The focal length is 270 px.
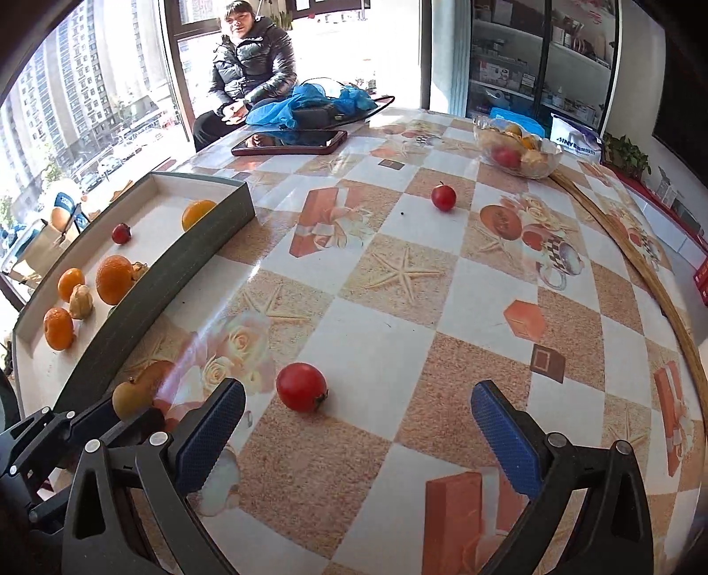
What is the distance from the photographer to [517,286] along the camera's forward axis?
0.165 m

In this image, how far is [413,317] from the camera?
15.4 centimetres

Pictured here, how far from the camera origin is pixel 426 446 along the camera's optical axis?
0.366ft

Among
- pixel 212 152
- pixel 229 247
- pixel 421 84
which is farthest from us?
pixel 421 84

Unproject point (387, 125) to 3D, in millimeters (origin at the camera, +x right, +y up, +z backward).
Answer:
(47, 275, -360)

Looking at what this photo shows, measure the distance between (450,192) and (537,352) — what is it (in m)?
0.143

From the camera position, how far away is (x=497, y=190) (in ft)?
0.787

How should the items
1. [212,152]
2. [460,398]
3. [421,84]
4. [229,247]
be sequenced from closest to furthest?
[460,398] < [229,247] < [212,152] < [421,84]

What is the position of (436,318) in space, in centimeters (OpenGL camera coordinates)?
(4.6, -0.9, -15.2)

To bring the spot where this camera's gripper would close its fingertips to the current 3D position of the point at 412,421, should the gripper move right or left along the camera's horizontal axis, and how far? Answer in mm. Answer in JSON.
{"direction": "right", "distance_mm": 25}

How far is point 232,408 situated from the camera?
9.5 cm

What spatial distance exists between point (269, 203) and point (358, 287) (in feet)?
0.436

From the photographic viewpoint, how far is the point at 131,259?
0.198 metres

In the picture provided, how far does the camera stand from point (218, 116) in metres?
1.010

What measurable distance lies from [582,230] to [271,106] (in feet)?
1.616

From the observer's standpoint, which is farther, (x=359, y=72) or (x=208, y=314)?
(x=359, y=72)

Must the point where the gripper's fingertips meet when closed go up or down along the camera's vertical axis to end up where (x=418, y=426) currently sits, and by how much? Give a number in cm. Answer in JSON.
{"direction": "down", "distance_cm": 2.2}

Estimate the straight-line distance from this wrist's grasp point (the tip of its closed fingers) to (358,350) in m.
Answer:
0.017

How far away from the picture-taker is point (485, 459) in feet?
0.342

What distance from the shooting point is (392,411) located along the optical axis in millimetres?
123

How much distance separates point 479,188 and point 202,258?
0.862 feet

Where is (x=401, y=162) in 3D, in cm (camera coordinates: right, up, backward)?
(4.9, 15.5, -27.2)

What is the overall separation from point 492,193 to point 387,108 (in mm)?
345

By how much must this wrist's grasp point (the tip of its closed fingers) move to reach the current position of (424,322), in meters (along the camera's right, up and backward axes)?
(0.037, 0.025, -0.022)

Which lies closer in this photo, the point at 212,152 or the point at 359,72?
the point at 212,152

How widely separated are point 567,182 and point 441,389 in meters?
0.336

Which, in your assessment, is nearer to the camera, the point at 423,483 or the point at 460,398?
the point at 423,483
